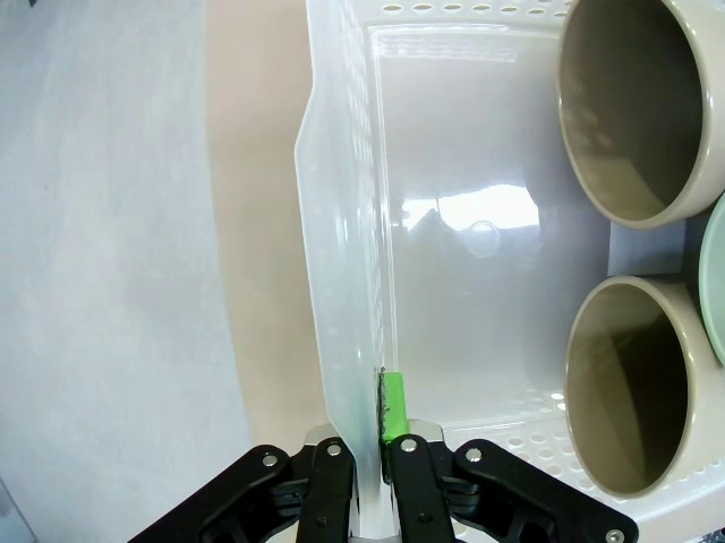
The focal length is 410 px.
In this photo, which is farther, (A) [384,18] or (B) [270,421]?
(B) [270,421]

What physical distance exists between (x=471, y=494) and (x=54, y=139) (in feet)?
1.06

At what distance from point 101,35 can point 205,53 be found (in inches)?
4.13

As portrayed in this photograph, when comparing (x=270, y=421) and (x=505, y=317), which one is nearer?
(x=505, y=317)

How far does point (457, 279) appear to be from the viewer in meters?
0.18

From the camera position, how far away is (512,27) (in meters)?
0.15

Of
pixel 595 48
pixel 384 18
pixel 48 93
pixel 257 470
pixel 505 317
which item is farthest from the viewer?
pixel 48 93

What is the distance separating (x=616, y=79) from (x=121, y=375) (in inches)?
13.88

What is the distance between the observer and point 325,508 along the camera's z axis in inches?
3.21

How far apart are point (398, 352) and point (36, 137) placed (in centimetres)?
29.9

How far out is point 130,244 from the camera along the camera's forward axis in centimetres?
23.6

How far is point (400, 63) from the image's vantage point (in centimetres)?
16.0

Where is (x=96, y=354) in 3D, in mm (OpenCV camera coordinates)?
(-204, 59, 266)

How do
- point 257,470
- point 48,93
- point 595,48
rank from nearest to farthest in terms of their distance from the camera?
point 257,470, point 595,48, point 48,93

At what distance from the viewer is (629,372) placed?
15.8 cm

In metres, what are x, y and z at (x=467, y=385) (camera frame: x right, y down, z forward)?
(0.052, 0.053, 0.195)

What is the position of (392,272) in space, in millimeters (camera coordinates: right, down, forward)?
(13, -2, 181)

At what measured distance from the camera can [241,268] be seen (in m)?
0.21

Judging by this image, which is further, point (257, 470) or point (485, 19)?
point (485, 19)

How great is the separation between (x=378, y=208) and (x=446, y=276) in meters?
0.04

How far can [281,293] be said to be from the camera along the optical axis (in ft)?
0.69

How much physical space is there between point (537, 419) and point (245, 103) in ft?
0.74

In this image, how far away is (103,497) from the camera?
1.051 ft
